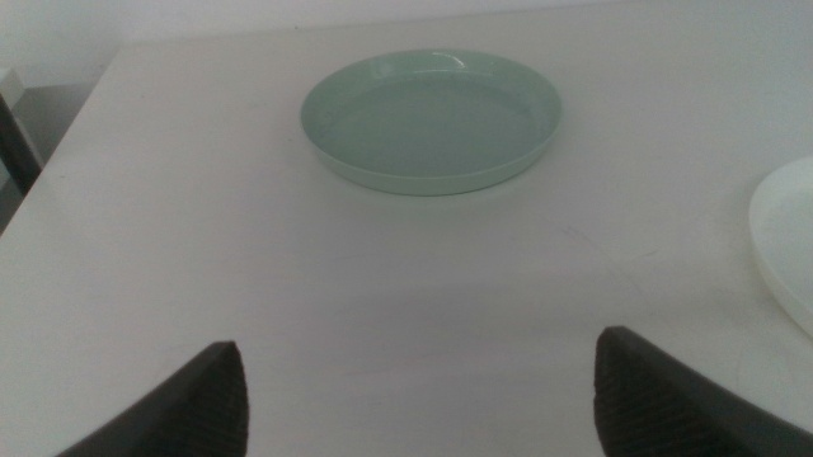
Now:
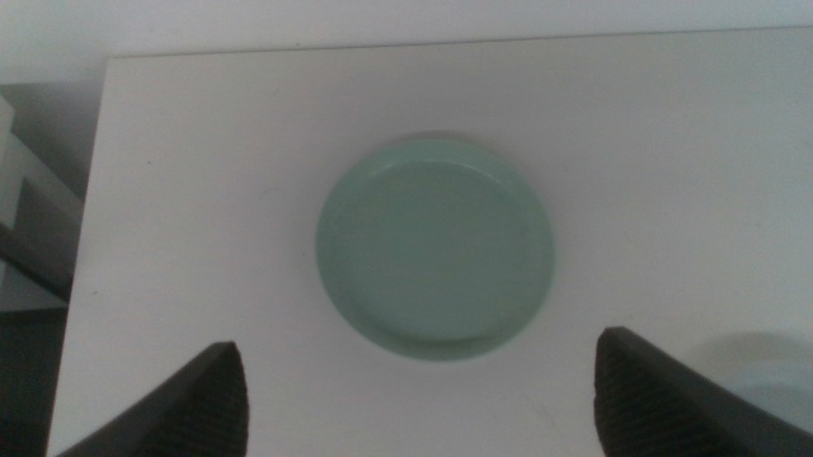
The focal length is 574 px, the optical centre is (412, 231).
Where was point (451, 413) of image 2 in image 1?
[459, 235]
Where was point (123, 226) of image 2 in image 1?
[106, 133]
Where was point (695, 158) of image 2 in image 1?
[693, 53]
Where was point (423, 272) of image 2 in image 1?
[419, 138]
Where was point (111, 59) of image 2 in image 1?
[123, 48]
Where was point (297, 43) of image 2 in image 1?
[295, 25]
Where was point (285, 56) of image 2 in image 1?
[283, 33]
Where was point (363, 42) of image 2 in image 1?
[356, 20]
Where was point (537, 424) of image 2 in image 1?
[566, 236]
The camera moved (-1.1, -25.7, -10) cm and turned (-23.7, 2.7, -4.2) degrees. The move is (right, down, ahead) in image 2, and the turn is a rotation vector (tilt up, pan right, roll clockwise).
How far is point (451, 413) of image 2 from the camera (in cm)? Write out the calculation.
Same point in image 1: (459, 235)
Lens distortion: small
Without the rotation = (459, 235) rotated by (23.7, -2.7, 4.2) degrees = (443, -13)
Shift in y = -13 - 413 = -426 px
Pixels from centre = -13 - 231 = -244 px
Depth = (focal length * move down - pixels from centre * move ahead) / shift = (574 * (-25.7) - (-244) * (-10)) / (-426) = (-14751.8 - 2440) / (-426) = -17191.8 / (-426) = 40.4 cm
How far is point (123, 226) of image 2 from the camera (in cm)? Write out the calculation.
Same point in image 1: (106, 133)
Lens distortion: small
Without the rotation = (106, 133) rotated by (23.7, -2.7, 4.2) degrees = (26, -186)
Shift in y = -186 - 226 = -412 px
Pixels from centre = -186 - 231 = -417 px
Depth = (focal length * move down - pixels from centre * move ahead) / shift = (574 * (-25.7) - (-417) * (-10)) / (-412) = (-14751.8 - 4170) / (-412) = -18921.8 / (-412) = 45.9 cm
